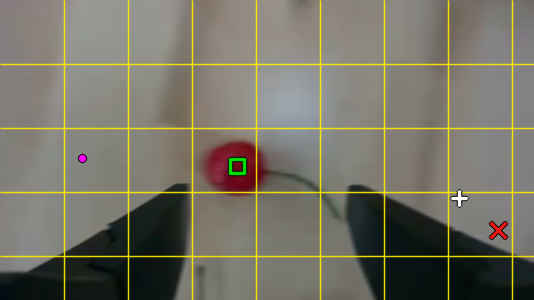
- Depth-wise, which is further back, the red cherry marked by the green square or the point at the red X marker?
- The point at the red X marker.
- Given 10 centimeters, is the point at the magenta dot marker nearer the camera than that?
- No.
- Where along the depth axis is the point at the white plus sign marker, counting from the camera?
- 17.4 centimeters.
